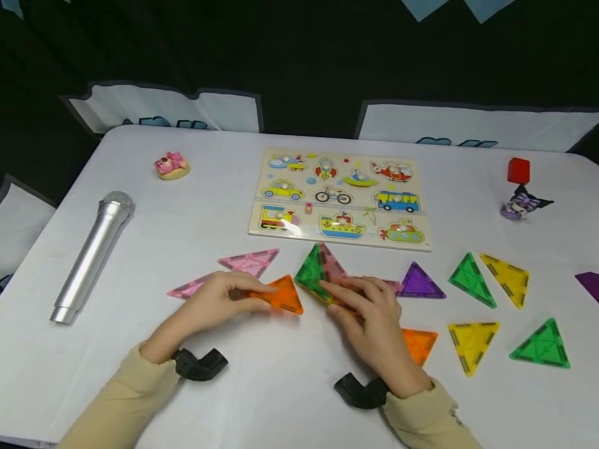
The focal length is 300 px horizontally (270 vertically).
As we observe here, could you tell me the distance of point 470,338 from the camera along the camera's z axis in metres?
0.425

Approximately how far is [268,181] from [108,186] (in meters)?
0.295

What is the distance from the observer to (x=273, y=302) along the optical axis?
15.08 inches

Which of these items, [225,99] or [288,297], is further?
[225,99]

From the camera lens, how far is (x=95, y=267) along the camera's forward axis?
16.84 inches

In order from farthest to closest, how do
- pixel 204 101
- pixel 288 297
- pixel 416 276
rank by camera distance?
pixel 204 101 > pixel 416 276 > pixel 288 297

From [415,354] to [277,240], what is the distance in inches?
10.41

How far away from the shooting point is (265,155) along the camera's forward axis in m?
0.602

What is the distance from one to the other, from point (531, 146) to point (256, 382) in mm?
700

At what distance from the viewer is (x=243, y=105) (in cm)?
58.1

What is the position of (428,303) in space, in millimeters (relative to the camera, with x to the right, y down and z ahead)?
(182, 126, 450)

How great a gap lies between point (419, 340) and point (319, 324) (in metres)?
0.133

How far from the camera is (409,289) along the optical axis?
0.460 meters

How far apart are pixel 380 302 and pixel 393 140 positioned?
0.423 meters

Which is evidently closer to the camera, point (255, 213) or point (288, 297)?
point (288, 297)

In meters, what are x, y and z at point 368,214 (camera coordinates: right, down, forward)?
(0.117, -0.019, 0.530)

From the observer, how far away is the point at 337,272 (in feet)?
1.462

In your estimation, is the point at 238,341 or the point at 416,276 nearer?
the point at 238,341

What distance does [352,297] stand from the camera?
37.5 centimetres

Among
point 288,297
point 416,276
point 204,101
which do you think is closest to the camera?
point 288,297

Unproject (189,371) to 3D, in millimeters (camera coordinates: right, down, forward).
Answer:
(-122, 183, 330)

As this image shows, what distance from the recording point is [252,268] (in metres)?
0.457

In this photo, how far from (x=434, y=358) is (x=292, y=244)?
26.2 centimetres
